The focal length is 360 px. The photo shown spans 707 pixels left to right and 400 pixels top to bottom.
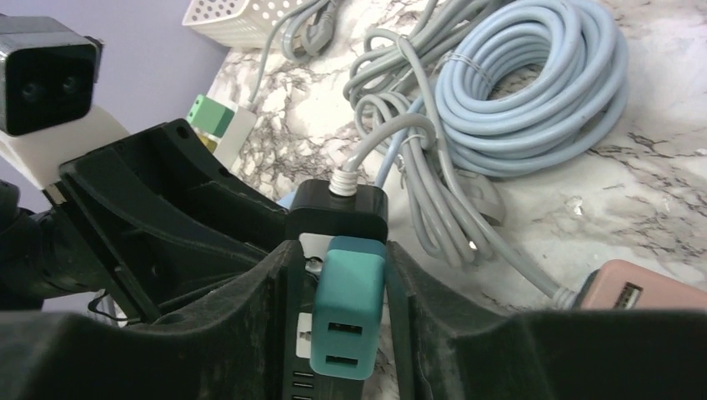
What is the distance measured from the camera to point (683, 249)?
0.171 meters

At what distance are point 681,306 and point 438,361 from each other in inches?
4.31

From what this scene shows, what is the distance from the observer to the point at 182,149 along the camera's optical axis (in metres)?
0.198

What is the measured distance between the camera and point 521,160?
21.5 cm

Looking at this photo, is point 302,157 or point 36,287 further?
point 302,157

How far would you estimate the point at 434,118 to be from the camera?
9.38 inches

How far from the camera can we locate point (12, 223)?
197 millimetres

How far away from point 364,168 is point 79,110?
0.213m

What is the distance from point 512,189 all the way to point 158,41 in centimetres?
67.4

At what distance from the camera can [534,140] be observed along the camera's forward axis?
0.196 m

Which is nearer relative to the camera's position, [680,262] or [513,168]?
[680,262]

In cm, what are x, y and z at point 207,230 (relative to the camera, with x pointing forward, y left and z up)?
(17.2, 7.1, -1.4)

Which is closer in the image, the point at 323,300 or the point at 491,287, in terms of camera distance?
the point at 323,300

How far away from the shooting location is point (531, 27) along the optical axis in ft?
0.709

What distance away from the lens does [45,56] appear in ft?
0.488

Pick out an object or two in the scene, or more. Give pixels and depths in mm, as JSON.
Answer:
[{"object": "teal plug", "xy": [350, 308], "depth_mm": 133}]

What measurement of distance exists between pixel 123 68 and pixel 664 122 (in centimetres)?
74.5

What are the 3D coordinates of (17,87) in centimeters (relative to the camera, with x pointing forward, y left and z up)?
(14.5, 13.7, 4.7)
